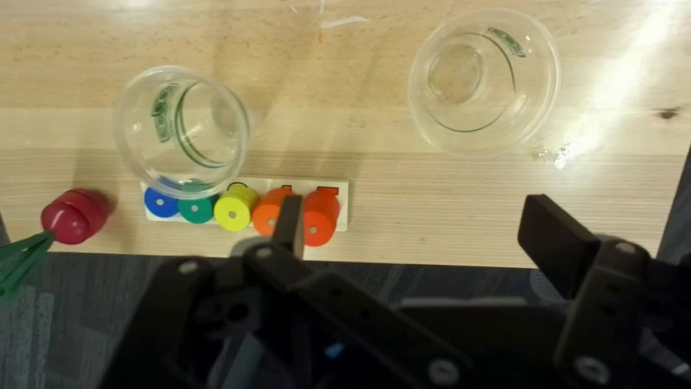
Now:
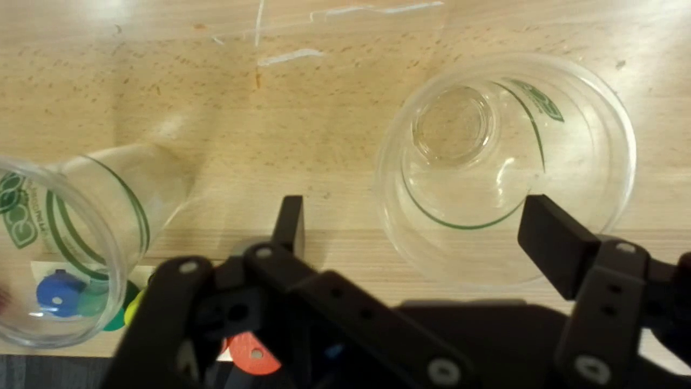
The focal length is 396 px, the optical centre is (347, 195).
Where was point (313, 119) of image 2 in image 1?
[357, 67]
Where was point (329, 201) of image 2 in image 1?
[365, 130]
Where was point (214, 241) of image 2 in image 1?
[277, 160]
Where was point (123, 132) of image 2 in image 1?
[219, 74]
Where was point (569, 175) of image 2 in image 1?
[538, 112]
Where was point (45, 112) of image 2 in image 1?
[164, 59]
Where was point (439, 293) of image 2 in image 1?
[442, 204]
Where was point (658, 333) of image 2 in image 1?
on the gripper
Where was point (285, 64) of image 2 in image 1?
[340, 27]
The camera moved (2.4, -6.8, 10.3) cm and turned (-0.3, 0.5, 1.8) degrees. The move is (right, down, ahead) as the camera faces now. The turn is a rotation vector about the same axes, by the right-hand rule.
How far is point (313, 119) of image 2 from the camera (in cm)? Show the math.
In image 1: (357, 67)
Lens distortion: small
With the camera's turn undone = (357, 67) rotated by (0.3, -0.5, -1.8) degrees = (349, 65)
Disparity in y = 65 - 119 = -54 px
Pixels from centre = 65 - 195 = -130 px
Depth = (focal length · move down - pixels from centre · move ahead) / disparity = (396 · (-6.8) - (-130) · 10.3) / (-54) = (-2692.8 - (-1339)) / (-54) = -1353.8 / (-54) = 25.1 cm
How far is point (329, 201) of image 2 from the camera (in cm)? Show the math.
In image 1: (365, 130)
Lens distortion: small
With the camera's turn undone = (365, 130) rotated by (0.3, -0.5, -1.8) degrees = (359, 127)
Disparity in y = 127 - 201 = -74 px
Pixels from centre = 127 - 195 = -68 px
Depth = (focal length · move down - pixels from centre · move ahead) / disparity = (396 · (-6.8) - (-68) · 10.3) / (-74) = (-2692.8 - (-700.4)) / (-74) = -1992.4 / (-74) = 26.9 cm
